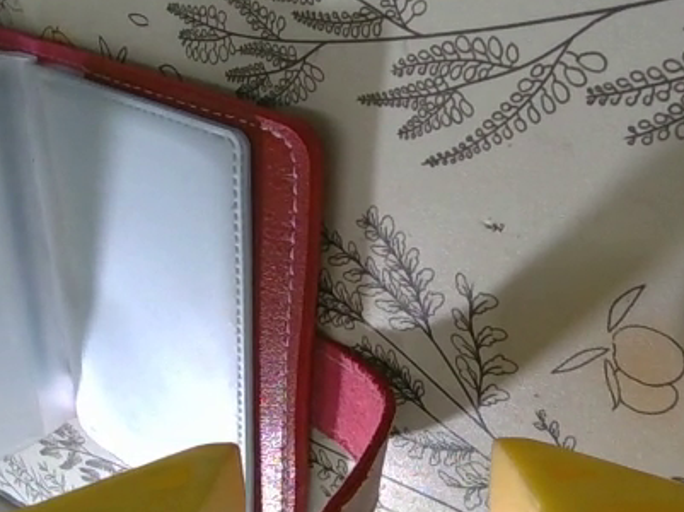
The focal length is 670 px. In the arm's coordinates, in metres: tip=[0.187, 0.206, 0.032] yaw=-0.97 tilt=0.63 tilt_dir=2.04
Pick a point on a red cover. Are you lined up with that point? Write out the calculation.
Red cover: at (352, 408)
Going straight down, the gripper lands at: (445, 395)
Error right in the picture ≈ -0.018 m
Error up in the picture ≈ -0.008 m
Picture right, in the arm's axes = (cos(yaw), sin(yaw)) = (cos(-0.97), sin(-0.97)) = (0.565, -0.825)
Picture up, in the arm's axes = (-sin(yaw), cos(yaw)) = (0.825, 0.565)
Move = error right × picture right + error up × picture up = -0.018 × (0.565, -0.825) + (-0.008) × (0.825, 0.565) = (-0.017, 0.010) m
Goal = tip + move = (0.187, 0.206) + (-0.017, 0.010) = (0.170, 0.216) m
Length of the move = √((-0.017)² + 0.010²) = 0.01972 m
Lined up (within 0.02 m)? 0.01972 < 0.02, so yes
